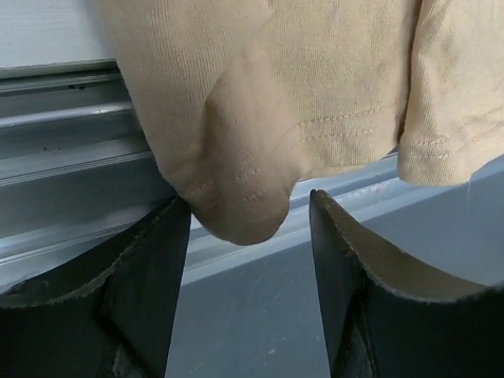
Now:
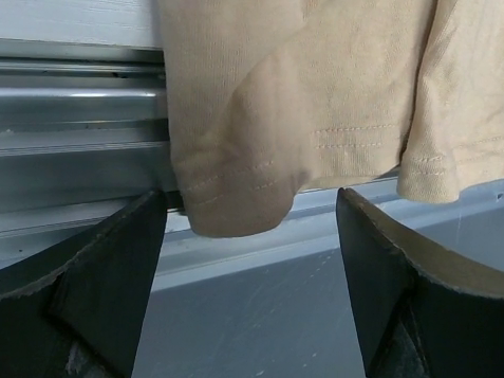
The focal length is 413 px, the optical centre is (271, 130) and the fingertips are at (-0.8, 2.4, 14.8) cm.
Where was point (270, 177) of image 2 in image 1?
[258, 185]
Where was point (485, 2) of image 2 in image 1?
out of view
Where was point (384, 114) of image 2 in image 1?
[374, 98]
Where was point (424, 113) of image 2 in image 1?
[421, 94]
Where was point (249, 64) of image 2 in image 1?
[213, 68]
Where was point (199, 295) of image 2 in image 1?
[200, 292]
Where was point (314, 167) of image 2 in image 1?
[303, 162]
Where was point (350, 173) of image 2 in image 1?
[342, 162]
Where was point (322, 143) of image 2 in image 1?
[309, 135]
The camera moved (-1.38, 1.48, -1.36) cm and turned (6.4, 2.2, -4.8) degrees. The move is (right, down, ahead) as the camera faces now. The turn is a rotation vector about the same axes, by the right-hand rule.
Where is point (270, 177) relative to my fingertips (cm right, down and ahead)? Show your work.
Match in image 1: (258, 185)
Lens distortion: small
Corrected for the turn = (258, 185) rotated by (-6.4, -2.2, 4.8) degrees = (235, 231)
Parallax in y = 231 - 177 = 54 px
Pixels from centre = 231 - 130 = 101 px
Depth = (focal length * move down - pixels from centre * move ahead) / parallax = (413 * 1.48 - 101 * (-1.36)) / 54 = (611.24 - (-137.36)) / 54 = 748.6 / 54 = 13.9 cm
Right of the camera = (x - centre x) * depth / focal length = (270 - 271) * 13.9 / 413 = 0.0 cm
Down from the camera = (y - centre y) * depth / focal length = (177 - 130) * 13.9 / 413 = 1.6 cm
From the fingertips = (right, down, depth) - fingertips = (0.0, 1.6, 13.9) - (-0.8, 2.4, 14.8) = (0.8, -0.8, -0.9) cm
Between the fingers? maybe
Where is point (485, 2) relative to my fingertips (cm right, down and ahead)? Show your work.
Match in image 1: out of view, so can't triangulate
Depth: about 16.1 cm
Right of the camera: about 8.5 cm
Down from the camera: about -5.0 cm
From the fingertips = (right, down, depth) - fingertips = (8.5, -5.0, 16.1) - (-0.8, 2.4, 14.8) = (9.3, -7.4, 1.3) cm
Between the fingers? no
